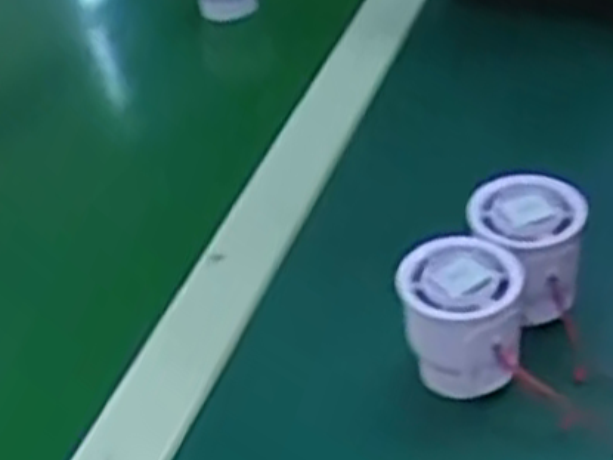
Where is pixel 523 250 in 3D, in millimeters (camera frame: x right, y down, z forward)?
(96, 9, 486)

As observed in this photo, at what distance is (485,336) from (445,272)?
33 mm

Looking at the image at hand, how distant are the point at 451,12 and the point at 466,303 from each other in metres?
0.416

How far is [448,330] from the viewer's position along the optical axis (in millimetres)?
461

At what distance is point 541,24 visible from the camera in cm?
79.2

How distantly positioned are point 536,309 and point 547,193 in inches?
2.16

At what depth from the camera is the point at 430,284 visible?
1.542 feet

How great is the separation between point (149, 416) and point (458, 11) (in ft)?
1.429

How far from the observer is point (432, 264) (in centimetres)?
47.8

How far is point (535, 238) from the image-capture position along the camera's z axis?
1.603ft

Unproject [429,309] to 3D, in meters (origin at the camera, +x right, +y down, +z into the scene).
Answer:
(0.051, 0.034, 0.463)

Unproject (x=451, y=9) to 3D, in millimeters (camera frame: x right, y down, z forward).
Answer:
(108, -165, 820)

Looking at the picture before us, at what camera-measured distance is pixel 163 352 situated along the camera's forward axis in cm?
56.2

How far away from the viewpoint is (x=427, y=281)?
472mm

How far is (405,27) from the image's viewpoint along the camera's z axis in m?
0.860

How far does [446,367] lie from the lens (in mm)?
478
